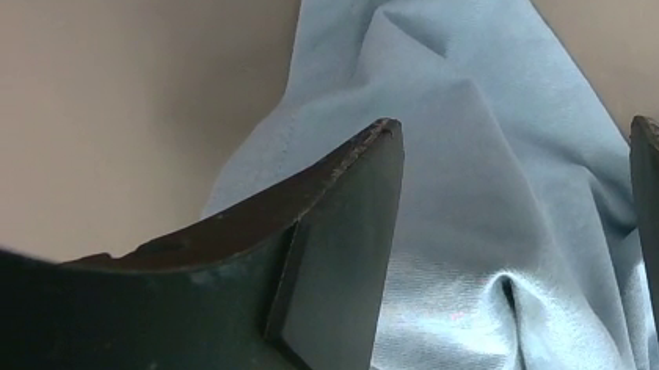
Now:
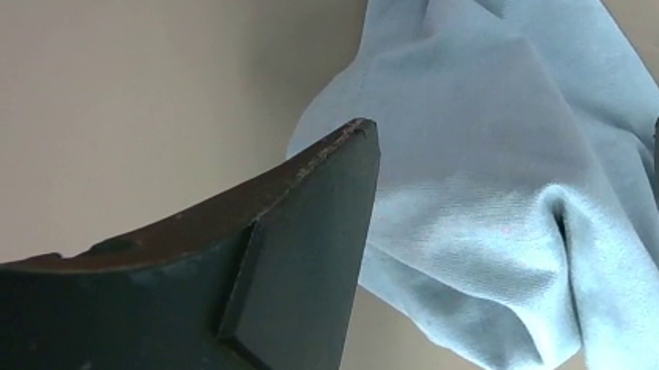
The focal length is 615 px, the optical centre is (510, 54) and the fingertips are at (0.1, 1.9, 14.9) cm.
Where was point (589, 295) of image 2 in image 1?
[539, 362]
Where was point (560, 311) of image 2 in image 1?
out of view
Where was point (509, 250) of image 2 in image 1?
[454, 335]
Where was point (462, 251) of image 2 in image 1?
[401, 337]
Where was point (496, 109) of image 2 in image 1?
[439, 167]
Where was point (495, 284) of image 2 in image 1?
out of view
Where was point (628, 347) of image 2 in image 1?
out of view
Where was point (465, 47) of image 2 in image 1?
[404, 93]
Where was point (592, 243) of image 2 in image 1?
[544, 324]
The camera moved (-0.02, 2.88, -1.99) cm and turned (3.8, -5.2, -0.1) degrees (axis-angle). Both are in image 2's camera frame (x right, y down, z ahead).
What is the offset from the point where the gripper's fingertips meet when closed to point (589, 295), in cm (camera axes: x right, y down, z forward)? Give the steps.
Same point in image 1: (539, 362)
Lens distortion: small
Without the rotation = (539, 362) rotated by (-3.8, 5.2, 0.1) degrees = (597, 418)
Disparity in y = 418 - 295 = 123 px
Pixels from centre = 418 - 54 = 364 px
Depth = (focal length * move down - pixels from centre * move ahead) / disparity = (615 * 2.88 - 364 * (-1.99)) / 123 = (1771.2 - (-724.36)) / 123 = 2495.56 / 123 = 20.3 cm
Right of the camera = (x - centre x) * depth / focal length = (589 - 510) * 20.3 / 615 = 2.6 cm
Down from the camera = (y - centre y) * depth / focal length = (295 - 54) * 20.3 / 615 = 8.0 cm
From the fingertips = (right, down, depth) - fingertips = (2.6, 8.0, 20.3) - (0.1, 1.9, 14.9) = (2.5, 6.1, 5.4) cm
If I closed now, would that point be between the fingertips? no
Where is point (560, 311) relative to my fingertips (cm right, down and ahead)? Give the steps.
Same point in image 1: out of view, so can't triangulate
Estimated depth ≈ 18.9 cm
Right of the camera = (x - centre x) * depth / focal length = (560 - 510) * 18.9 / 615 = 1.5 cm
Down from the camera = (y - centre y) * depth / focal length = (311 - 54) * 18.9 / 615 = 7.9 cm
From the fingertips = (right, down, depth) - fingertips = (1.5, 7.9, 18.9) - (0.1, 1.9, 14.9) = (1.4, 6.0, 4.0) cm
If I closed now, would that point be between the fingertips? no
